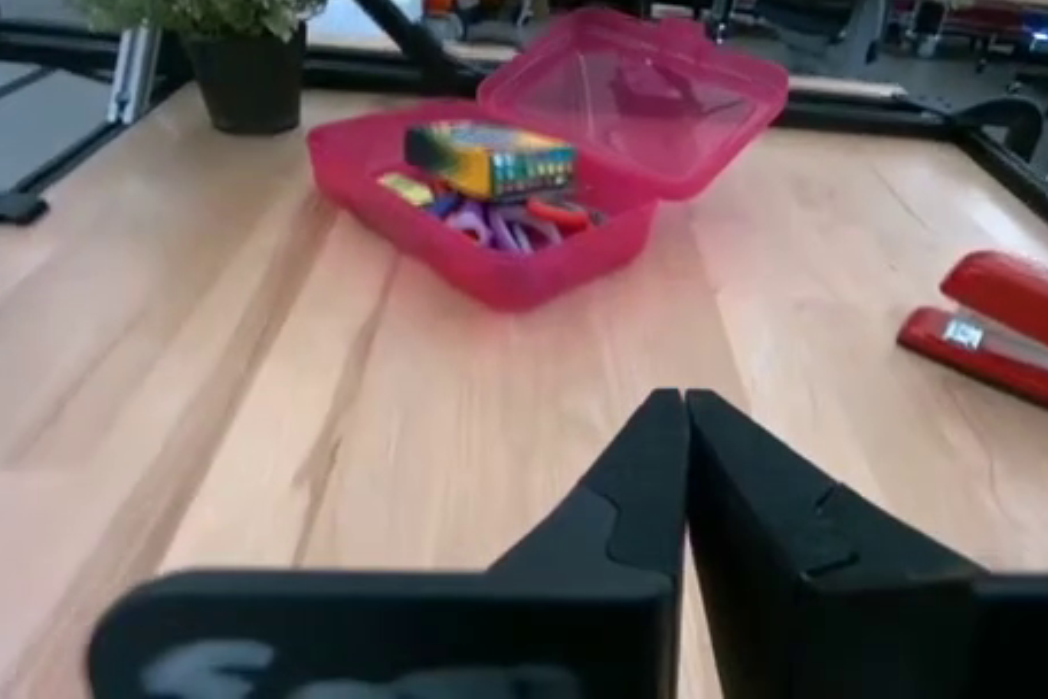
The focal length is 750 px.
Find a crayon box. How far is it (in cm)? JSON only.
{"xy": [492, 157], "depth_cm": 44.8}
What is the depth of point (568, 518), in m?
0.067
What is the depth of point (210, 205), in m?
0.471
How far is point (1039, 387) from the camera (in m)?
0.382
